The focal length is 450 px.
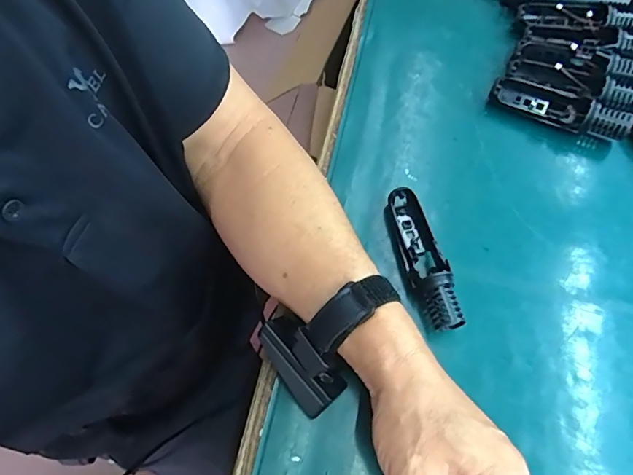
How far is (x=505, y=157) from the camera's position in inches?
16.30

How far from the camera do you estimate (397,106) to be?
0.44 m

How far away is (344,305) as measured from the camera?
28.3 centimetres

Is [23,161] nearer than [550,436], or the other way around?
[23,161]

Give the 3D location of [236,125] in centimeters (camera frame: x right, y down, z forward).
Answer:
(-5.7, -8.0, 32.0)

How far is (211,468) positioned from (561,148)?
489 millimetres

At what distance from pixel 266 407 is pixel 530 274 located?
9.19 inches

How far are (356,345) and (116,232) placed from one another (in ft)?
0.54

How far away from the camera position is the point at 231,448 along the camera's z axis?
49.6cm

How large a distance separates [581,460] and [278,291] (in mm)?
239

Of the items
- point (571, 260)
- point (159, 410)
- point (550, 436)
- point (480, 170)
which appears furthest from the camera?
point (159, 410)

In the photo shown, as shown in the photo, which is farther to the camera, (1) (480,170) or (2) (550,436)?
(1) (480,170)

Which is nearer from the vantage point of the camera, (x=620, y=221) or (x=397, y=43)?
(x=620, y=221)

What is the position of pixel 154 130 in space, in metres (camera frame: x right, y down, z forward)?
(-0.103, -0.068, 0.283)

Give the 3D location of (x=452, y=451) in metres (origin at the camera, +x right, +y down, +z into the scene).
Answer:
(0.072, 0.114, 0.237)

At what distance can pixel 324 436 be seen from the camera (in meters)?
0.32

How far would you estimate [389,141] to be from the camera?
42.7 centimetres

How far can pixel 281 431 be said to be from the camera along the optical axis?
318 mm

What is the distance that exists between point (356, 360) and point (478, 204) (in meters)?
0.19

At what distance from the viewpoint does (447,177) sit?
1.336ft

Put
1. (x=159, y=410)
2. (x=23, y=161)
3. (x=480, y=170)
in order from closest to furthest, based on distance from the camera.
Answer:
(x=23, y=161) → (x=480, y=170) → (x=159, y=410)

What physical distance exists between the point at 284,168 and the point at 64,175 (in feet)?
0.46

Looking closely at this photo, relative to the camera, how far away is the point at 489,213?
1.278 ft
